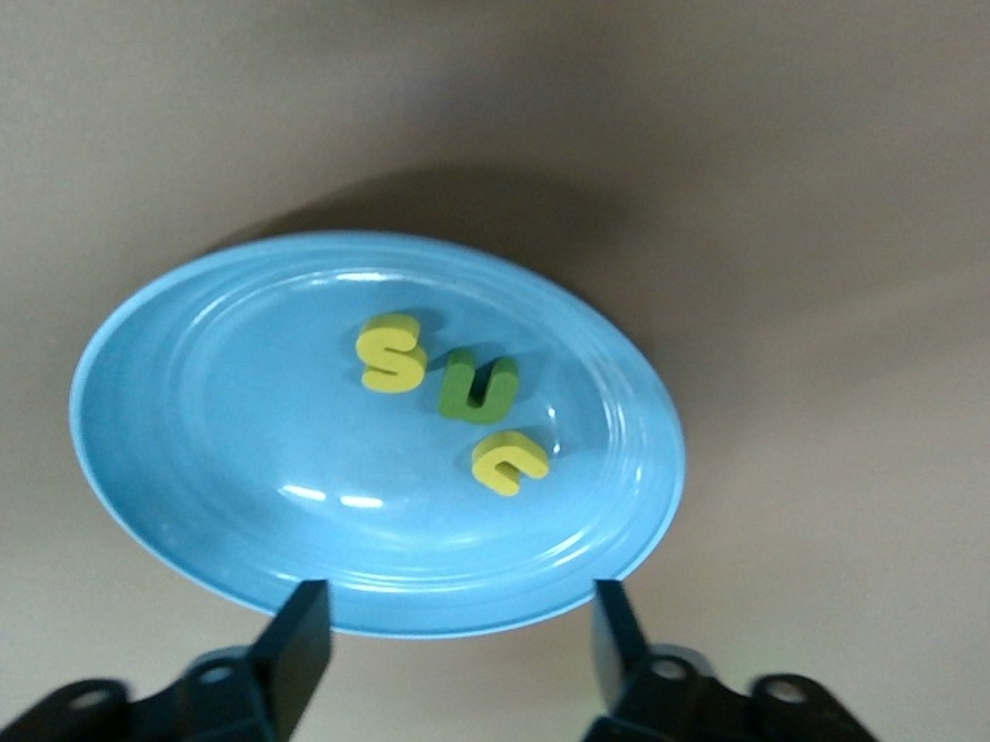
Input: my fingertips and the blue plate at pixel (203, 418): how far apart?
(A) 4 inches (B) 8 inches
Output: (A) 4 inches
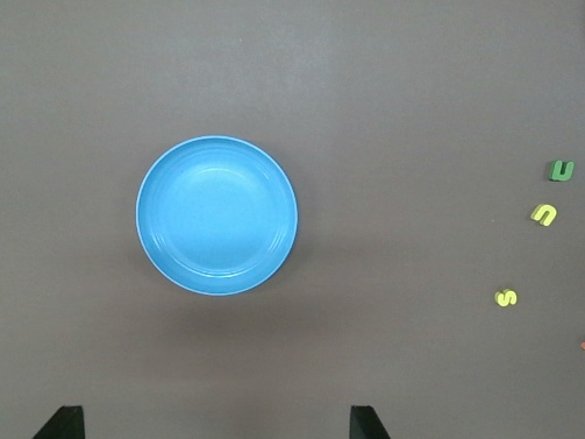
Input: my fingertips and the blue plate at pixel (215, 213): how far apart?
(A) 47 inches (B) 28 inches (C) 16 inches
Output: (C) 16 inches
